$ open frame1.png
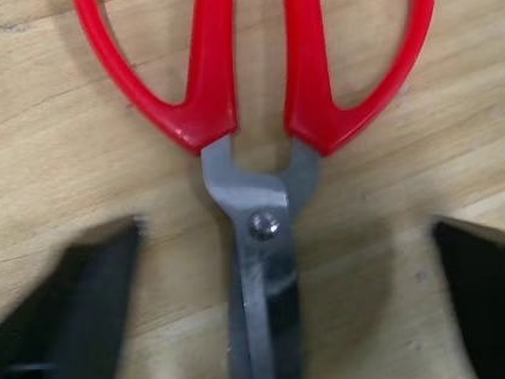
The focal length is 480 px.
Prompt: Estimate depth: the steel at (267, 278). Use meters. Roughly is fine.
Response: It's roughly 0.11 metres from the lens.

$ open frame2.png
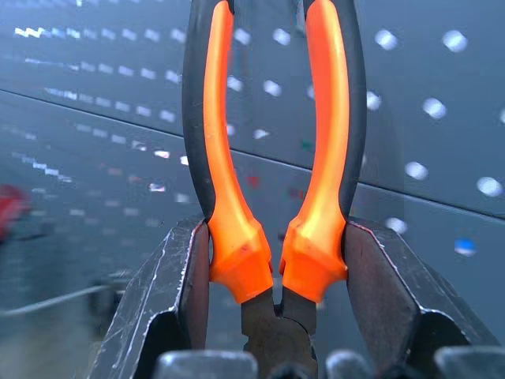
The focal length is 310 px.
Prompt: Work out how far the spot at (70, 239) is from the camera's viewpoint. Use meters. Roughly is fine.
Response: It's 0.30 metres away.

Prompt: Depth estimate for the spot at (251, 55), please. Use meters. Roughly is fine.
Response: It's about 0.18 metres away.

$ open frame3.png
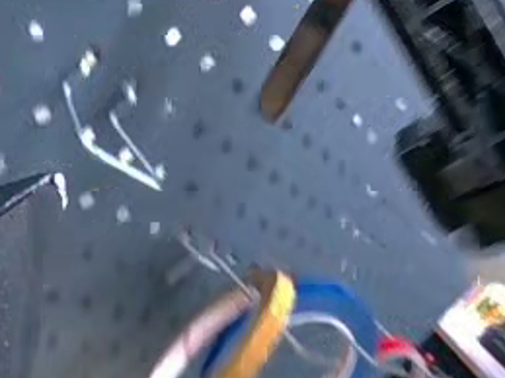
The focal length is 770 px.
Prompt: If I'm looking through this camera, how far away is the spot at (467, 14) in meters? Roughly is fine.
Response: 0.18 metres, roughly.

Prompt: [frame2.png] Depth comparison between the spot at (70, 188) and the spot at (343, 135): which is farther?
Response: The spot at (70, 188), I'd say.

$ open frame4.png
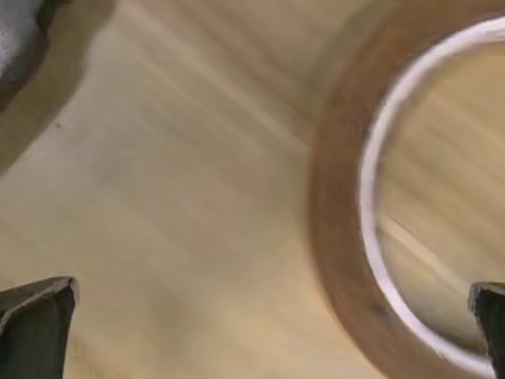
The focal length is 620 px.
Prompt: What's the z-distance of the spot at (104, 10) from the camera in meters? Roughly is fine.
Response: 0.17 metres, roughly.

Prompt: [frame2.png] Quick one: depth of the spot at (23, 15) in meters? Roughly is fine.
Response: About 0.30 metres.

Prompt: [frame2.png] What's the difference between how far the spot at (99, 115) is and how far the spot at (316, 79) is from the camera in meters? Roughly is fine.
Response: Depth difference is 0.17 metres.

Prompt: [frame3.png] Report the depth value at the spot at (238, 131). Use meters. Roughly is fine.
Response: Roughly 0.36 metres.

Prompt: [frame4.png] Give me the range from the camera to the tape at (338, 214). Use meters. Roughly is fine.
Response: The tape at (338, 214) sits about 0.17 metres away.

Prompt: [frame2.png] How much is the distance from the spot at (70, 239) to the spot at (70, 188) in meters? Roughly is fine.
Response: My estimate is 0.05 metres.

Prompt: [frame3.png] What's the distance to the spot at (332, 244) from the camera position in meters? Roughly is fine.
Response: About 0.51 metres.

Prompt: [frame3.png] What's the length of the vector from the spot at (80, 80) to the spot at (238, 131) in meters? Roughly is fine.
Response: Just about 0.10 metres.

